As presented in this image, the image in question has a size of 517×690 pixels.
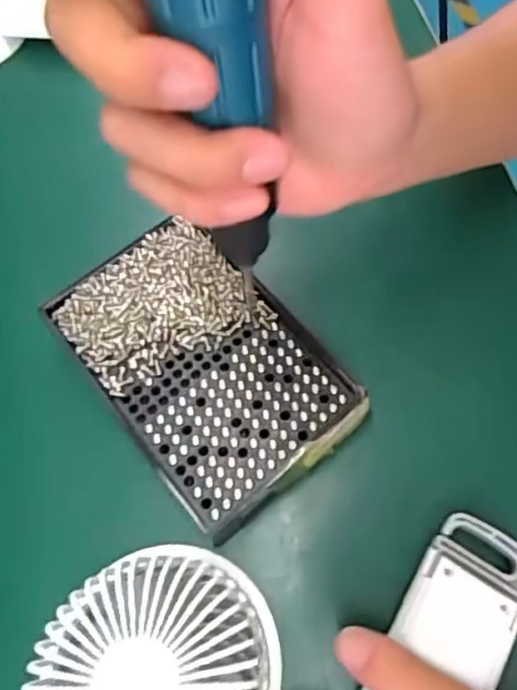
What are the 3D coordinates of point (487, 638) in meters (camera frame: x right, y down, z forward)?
(0.084, 0.103, 0.231)

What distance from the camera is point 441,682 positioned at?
0.716ft

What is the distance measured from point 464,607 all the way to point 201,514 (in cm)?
10.9

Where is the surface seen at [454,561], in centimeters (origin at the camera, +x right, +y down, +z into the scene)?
(7.8, 8.1, 24.5)

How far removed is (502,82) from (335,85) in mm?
135

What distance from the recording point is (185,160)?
173 millimetres

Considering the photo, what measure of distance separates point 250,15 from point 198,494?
19.4cm

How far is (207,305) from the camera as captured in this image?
0.304m

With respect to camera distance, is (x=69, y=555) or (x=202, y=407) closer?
(x=202, y=407)

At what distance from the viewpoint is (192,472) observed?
0.282m

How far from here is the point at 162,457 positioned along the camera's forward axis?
0.285m

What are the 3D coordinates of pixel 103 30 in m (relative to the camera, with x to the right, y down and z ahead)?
(-0.037, -0.078, 0.148)

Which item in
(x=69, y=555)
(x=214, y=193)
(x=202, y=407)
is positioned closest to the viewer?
(x=214, y=193)

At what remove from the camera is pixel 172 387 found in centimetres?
29.6

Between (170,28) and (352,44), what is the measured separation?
4.9 centimetres

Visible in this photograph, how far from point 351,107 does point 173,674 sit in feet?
0.639

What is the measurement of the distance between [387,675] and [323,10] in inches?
8.30

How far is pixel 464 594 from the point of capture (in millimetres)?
238

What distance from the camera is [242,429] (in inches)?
11.21

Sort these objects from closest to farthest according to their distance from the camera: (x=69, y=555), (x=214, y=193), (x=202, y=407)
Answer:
(x=214, y=193), (x=202, y=407), (x=69, y=555)

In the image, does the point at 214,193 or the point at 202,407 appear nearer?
the point at 214,193

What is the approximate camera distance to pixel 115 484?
0.367 m
